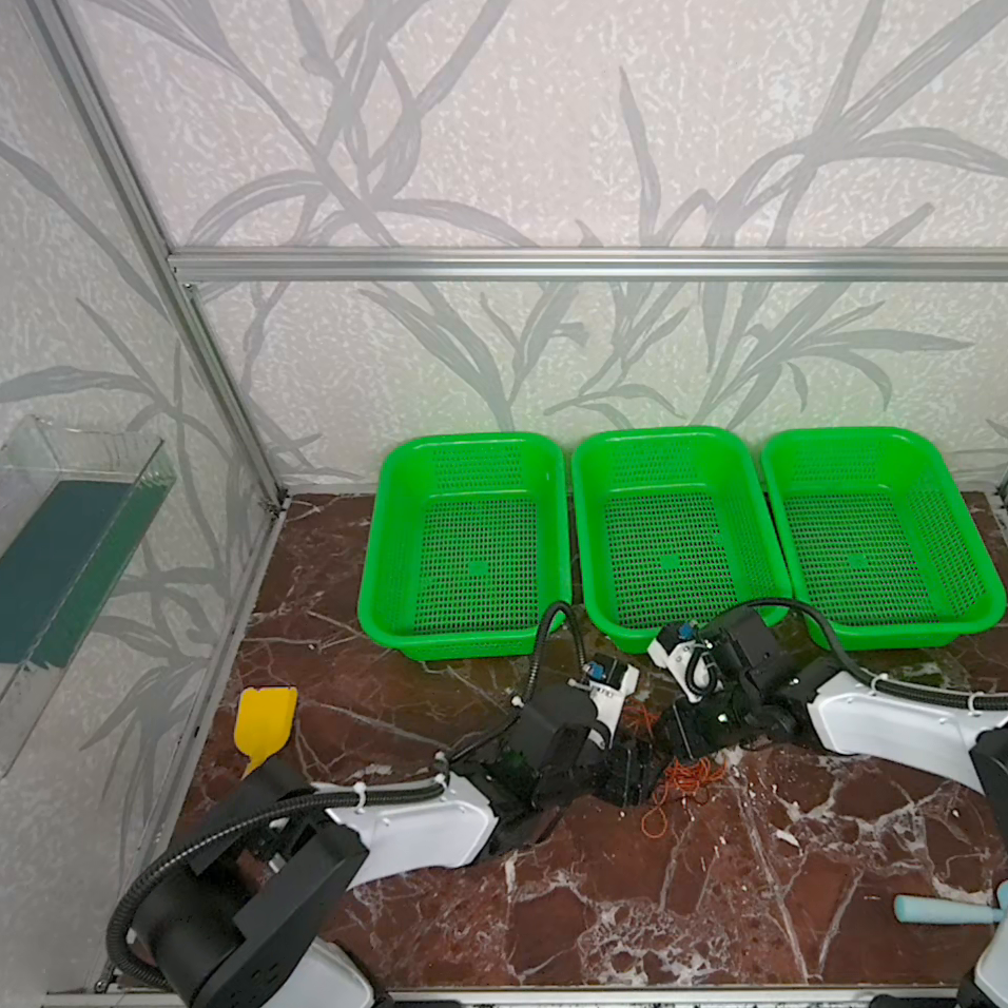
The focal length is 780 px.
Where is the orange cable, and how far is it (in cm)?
(717, 795), 92.0 cm
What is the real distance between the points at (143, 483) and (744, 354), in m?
0.766
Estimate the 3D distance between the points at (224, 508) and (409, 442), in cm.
28.7
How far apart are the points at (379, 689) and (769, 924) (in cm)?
55.1
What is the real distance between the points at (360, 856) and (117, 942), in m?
0.133
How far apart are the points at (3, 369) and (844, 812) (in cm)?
98.6
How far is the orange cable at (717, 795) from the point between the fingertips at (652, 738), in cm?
10.4
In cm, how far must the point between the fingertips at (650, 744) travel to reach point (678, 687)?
8.9
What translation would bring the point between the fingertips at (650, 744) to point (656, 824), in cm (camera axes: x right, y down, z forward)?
0.8, 9.3, 0.9
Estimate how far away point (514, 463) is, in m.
1.205
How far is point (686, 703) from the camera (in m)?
0.829
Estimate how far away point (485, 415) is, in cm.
117.0
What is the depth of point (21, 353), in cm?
75.7
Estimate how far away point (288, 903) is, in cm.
44.5
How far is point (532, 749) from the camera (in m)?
0.692
